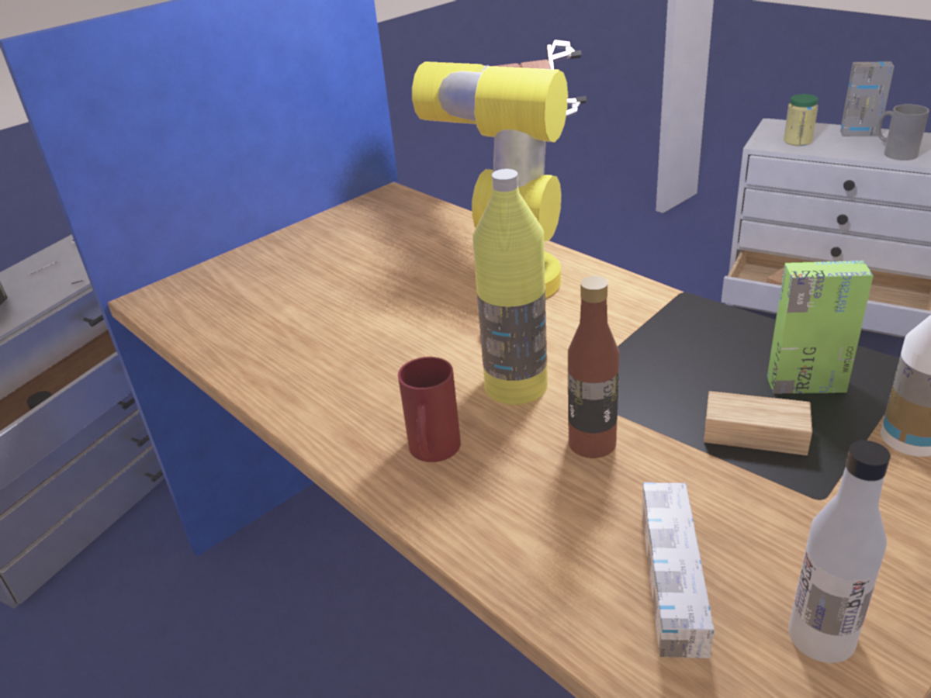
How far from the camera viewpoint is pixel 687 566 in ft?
2.671

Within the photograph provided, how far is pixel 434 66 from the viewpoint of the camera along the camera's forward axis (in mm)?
1469

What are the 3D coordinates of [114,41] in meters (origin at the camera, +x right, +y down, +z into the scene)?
(-0.546, -0.478, 1.288)

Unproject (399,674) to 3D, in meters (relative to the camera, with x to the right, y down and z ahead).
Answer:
(-0.120, 0.594, 1.513)

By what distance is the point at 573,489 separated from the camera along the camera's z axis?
974 mm

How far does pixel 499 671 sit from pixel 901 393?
0.883 meters

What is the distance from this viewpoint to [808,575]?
732mm

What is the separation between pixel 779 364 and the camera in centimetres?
106.4

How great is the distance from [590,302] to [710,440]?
25.4 centimetres

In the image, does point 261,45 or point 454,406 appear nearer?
point 454,406

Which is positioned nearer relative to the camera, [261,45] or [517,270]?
[517,270]

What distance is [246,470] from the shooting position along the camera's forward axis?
5.889 ft

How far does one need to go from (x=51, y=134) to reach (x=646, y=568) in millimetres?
1078

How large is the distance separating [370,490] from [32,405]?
103.5 centimetres

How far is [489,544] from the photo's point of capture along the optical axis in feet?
3.000

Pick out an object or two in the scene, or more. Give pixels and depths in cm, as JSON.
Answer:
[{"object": "box", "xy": [818, 326], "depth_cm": 102.7}, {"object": "block", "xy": [758, 423], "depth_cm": 98.8}]

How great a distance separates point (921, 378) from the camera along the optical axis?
922 millimetres

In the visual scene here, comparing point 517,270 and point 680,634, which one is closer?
point 680,634
